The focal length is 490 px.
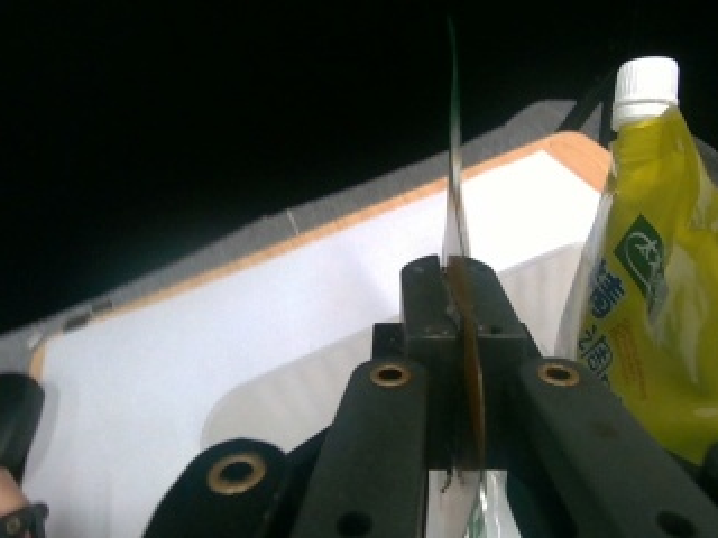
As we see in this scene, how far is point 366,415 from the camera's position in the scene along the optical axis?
6.2 centimetres

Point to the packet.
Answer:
[456, 211]

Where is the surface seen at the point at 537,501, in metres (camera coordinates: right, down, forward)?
(0.024, 0.031, 0.063)

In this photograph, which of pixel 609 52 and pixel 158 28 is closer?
pixel 158 28

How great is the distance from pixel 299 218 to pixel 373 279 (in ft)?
3.568

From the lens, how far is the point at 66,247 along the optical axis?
1203mm

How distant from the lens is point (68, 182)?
1106mm

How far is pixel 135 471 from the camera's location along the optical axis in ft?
1.119

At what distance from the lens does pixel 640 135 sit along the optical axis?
14.8 cm

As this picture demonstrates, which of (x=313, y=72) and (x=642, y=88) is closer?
(x=642, y=88)

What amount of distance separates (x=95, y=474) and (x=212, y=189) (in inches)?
36.84

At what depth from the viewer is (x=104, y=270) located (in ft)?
4.180

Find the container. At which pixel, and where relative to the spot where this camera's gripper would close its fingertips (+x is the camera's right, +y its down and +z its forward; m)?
(297,388), offset (-0.051, 0.057, 0.152)

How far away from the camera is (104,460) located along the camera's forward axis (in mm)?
354

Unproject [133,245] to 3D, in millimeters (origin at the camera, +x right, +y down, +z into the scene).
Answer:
(-549, -58, 1245)

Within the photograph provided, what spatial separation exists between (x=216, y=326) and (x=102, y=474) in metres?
0.130

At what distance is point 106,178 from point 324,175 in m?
0.491

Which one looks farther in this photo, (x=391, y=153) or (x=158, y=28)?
(x=391, y=153)

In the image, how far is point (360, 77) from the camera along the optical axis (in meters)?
1.136
